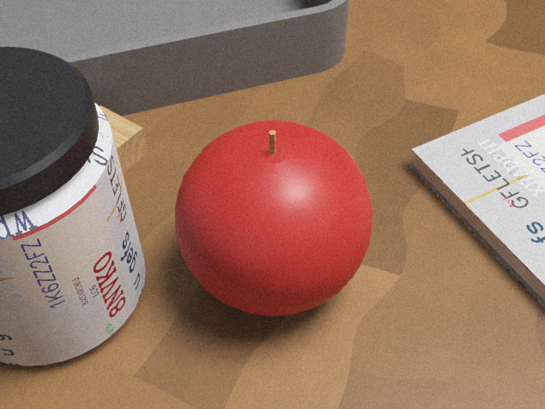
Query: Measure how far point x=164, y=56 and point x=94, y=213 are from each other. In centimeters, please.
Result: about 15 centimetres
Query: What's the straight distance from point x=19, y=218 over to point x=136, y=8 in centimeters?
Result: about 27 centimetres
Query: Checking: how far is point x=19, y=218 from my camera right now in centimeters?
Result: about 22 centimetres
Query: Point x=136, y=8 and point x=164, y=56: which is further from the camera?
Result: point x=136, y=8
